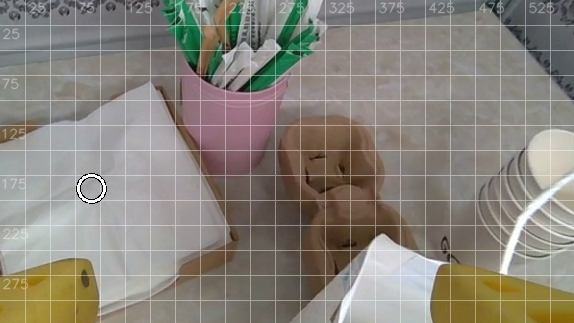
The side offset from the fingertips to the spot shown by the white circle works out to 0.171 metres left.
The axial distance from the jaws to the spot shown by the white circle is 0.288 metres.
